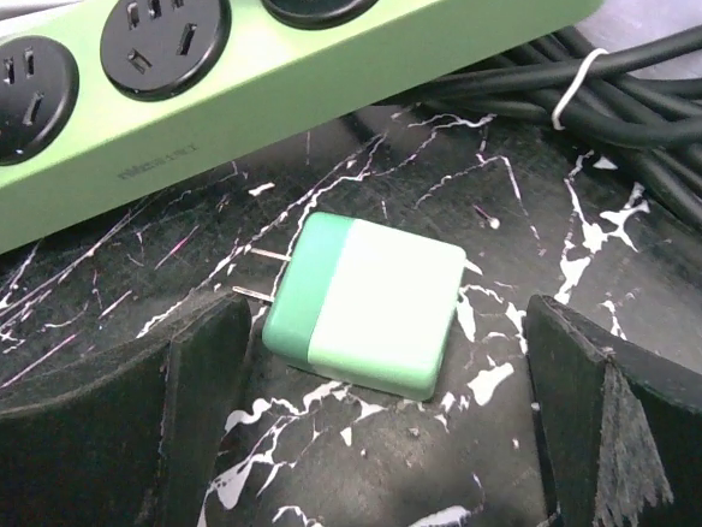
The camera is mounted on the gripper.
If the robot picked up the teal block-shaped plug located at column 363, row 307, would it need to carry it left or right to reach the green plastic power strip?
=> right
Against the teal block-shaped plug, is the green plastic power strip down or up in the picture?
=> up
